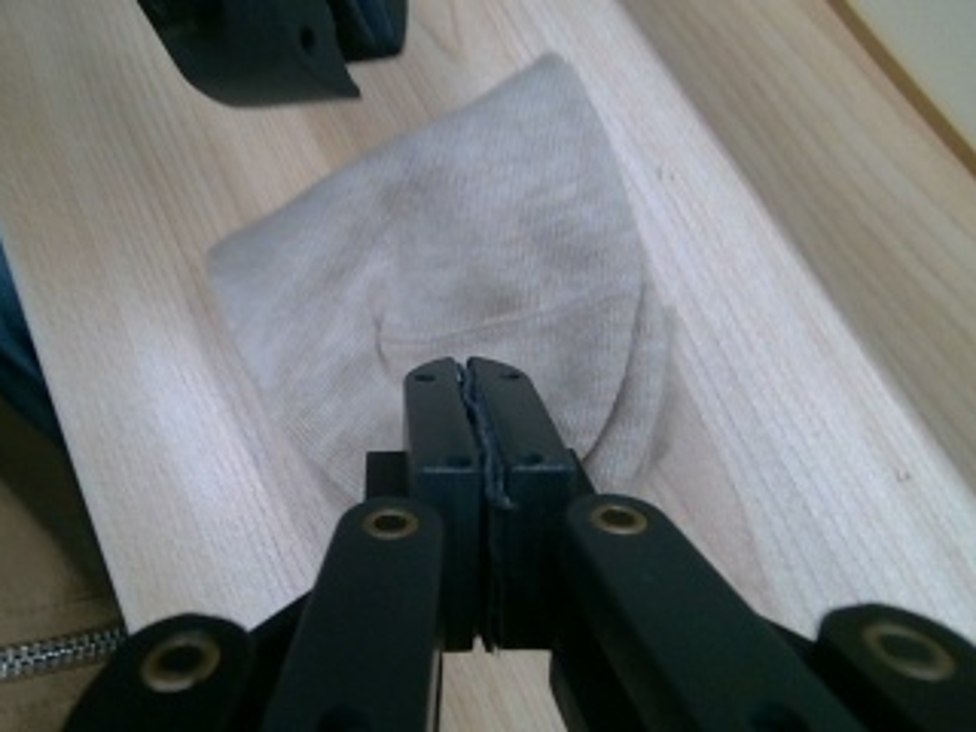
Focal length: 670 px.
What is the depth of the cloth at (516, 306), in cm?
15.1
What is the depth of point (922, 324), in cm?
14.3
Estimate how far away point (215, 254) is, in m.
0.161
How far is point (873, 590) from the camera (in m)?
0.131
